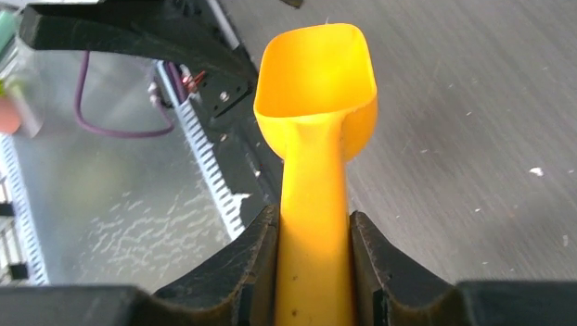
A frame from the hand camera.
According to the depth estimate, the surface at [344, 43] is 0.226 meters from the camera.
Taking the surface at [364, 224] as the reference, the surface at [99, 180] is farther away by 0.517 meters.
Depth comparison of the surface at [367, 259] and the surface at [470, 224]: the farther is the surface at [470, 224].
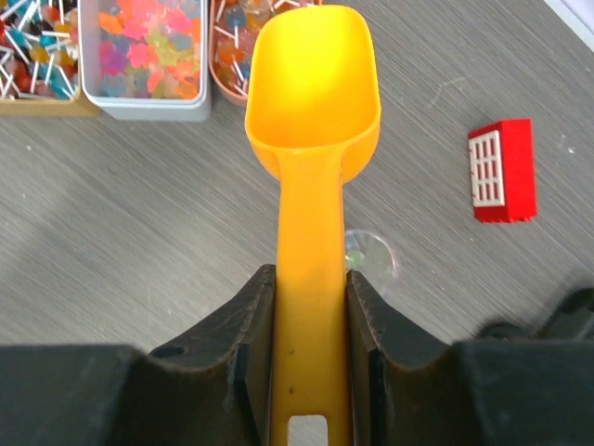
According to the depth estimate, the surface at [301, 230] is 0.127 meters from the camera.
